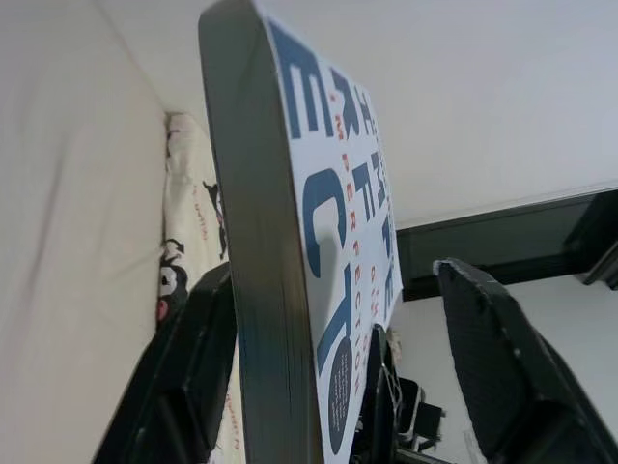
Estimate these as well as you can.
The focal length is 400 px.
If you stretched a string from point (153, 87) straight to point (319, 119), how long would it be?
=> roughly 871 millimetres
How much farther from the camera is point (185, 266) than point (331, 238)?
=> roughly 689 millimetres
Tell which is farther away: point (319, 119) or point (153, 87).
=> point (153, 87)
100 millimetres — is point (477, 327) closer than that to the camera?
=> yes
